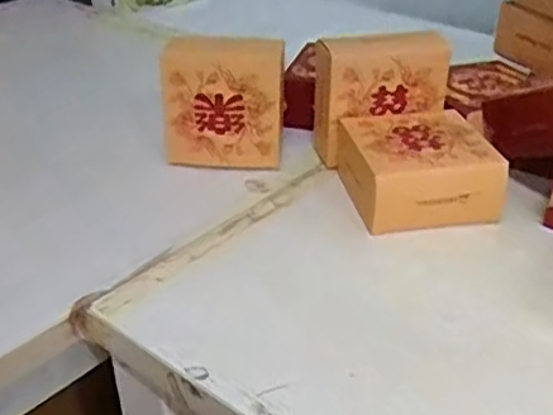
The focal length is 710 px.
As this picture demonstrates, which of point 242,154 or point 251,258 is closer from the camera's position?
point 251,258

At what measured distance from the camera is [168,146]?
0.63 m

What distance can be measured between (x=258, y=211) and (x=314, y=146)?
11.1 cm

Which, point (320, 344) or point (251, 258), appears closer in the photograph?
point (320, 344)

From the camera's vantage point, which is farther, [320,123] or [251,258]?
[320,123]

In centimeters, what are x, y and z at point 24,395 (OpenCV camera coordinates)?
(-16.7, 12.4, 46.0)

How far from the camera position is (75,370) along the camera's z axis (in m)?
0.49

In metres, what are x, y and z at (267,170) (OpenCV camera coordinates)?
(-0.008, -0.032, 0.614)

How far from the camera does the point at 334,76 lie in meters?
0.58

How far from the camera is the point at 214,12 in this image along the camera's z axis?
1056 mm

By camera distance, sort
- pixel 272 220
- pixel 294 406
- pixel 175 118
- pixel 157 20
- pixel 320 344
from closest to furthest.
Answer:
pixel 294 406 → pixel 320 344 → pixel 272 220 → pixel 175 118 → pixel 157 20

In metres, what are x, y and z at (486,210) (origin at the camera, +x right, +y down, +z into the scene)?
(0.157, 0.002, 0.536)

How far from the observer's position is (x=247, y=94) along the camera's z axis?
1.935 ft

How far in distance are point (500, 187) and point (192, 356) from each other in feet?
0.86

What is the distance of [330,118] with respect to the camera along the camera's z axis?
596 mm

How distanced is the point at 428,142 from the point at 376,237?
0.09 m

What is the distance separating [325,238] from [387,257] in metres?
0.05

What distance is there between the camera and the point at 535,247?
0.53 m

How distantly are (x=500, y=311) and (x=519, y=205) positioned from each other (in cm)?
13.6

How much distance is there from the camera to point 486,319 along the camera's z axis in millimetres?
458

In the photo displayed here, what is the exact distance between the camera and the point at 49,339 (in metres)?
0.45

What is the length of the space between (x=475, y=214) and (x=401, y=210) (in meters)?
0.06

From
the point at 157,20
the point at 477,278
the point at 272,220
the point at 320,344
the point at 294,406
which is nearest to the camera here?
the point at 294,406
